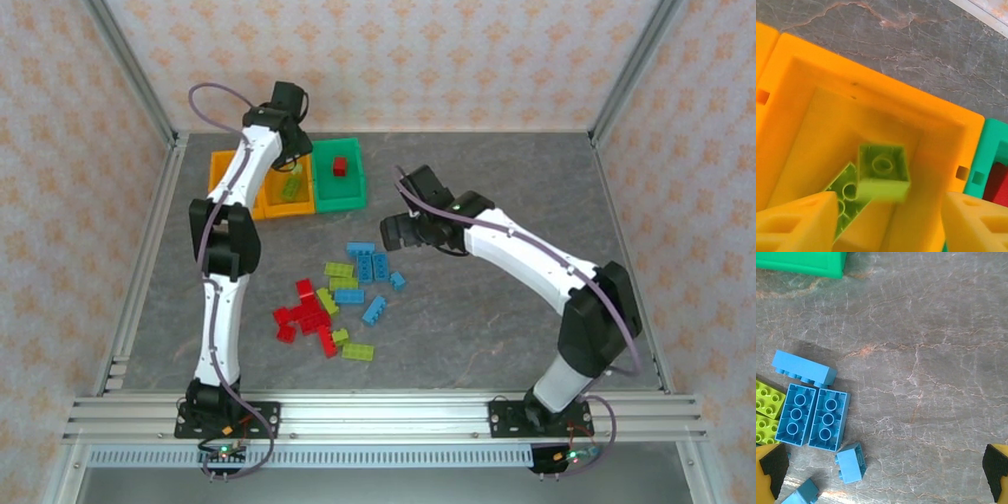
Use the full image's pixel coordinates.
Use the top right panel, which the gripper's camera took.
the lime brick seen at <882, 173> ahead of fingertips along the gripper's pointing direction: 2.4 inches
